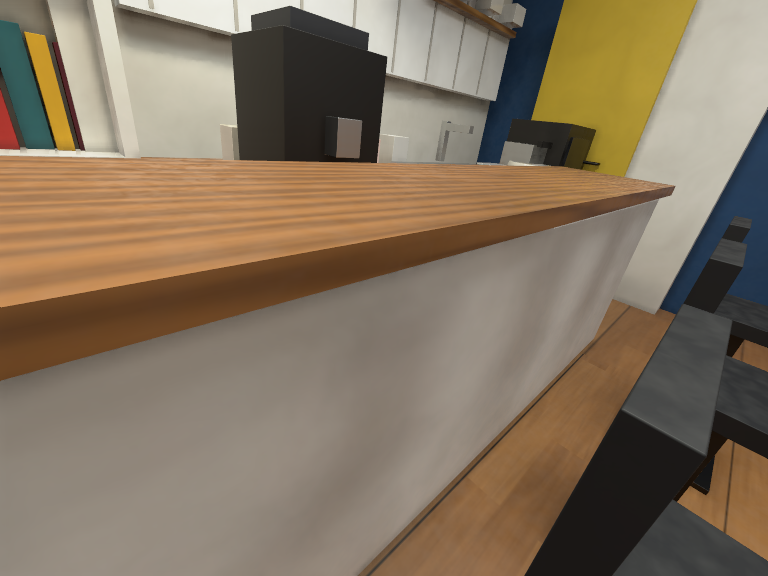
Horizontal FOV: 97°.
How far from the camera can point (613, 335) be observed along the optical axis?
2318 mm

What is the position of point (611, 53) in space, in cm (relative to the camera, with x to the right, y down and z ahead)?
(166.8, -171.9, 247.9)

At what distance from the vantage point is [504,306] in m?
0.89

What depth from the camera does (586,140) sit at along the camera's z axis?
2543 millimetres

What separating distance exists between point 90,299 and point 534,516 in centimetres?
137.8

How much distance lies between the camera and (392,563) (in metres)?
0.97

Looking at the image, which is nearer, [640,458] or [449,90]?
[640,458]

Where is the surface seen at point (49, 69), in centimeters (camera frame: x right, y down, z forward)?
(-117.5, -76.8, 118.8)

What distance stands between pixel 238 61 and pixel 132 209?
40.93 inches

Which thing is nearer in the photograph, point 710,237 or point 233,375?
point 233,375

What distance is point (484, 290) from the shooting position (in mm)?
761

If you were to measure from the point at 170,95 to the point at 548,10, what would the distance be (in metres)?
3.12

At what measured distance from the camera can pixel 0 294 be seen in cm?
21.4

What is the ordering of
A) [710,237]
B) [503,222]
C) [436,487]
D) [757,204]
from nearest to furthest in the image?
[503,222] → [436,487] → [757,204] → [710,237]

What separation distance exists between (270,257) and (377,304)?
0.23m

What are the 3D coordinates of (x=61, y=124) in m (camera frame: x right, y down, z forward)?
(-1.201, -0.609, 1.260)

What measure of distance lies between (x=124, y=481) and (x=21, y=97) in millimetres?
1566

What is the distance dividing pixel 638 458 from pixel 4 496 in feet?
1.64

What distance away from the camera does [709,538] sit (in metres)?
0.46

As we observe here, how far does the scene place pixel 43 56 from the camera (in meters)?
1.17

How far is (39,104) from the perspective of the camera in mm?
1217

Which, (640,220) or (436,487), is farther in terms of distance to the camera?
(640,220)

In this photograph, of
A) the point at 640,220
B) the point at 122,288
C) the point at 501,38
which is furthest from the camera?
the point at 501,38
